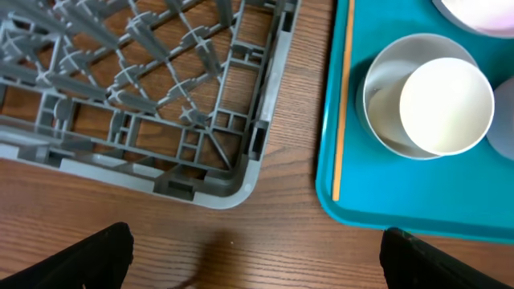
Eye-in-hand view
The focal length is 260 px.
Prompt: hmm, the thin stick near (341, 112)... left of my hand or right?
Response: right

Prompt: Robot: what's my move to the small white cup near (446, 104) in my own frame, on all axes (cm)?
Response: 15.1 centimetres right, 1.0 centimetres up, 13.0 centimetres forward

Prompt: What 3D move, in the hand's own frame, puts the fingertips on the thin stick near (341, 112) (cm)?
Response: 9.2 centimetres right, 2.2 centimetres down, 20.2 centimetres forward

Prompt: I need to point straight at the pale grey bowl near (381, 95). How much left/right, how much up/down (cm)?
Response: 11.9 centimetres right, 0.6 centimetres up

